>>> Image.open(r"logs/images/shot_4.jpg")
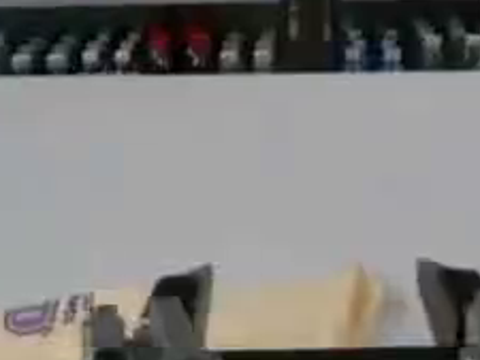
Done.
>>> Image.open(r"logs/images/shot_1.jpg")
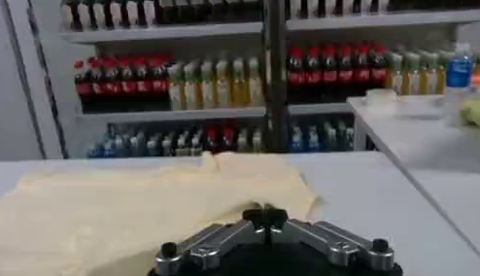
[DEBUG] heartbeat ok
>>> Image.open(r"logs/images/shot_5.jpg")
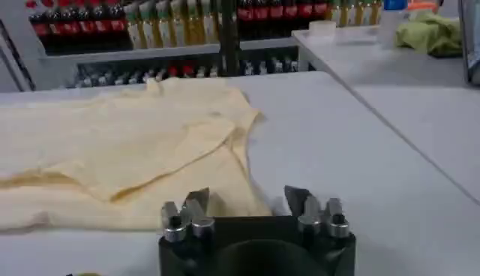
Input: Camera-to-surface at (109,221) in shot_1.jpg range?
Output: approx. 49.4 centimetres
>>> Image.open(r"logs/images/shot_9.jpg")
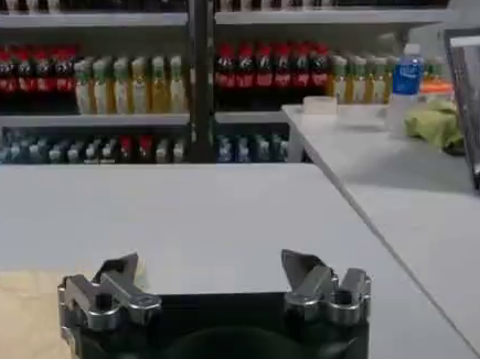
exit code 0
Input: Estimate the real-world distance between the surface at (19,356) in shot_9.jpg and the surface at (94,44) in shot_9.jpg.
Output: approx. 157.3 centimetres
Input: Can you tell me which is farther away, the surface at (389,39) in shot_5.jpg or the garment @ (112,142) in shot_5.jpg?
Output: the surface at (389,39) in shot_5.jpg
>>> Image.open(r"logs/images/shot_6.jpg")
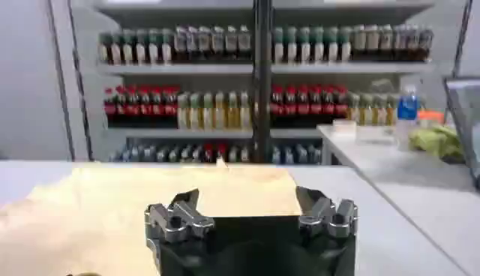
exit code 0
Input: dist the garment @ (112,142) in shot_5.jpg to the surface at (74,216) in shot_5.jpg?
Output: approx. 13.5 centimetres
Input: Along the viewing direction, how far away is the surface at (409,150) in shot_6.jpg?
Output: approx. 70.8 centimetres
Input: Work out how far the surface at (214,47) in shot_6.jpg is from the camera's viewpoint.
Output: approx. 125.1 centimetres
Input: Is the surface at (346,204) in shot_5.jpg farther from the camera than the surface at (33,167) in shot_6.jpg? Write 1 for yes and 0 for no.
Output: 0
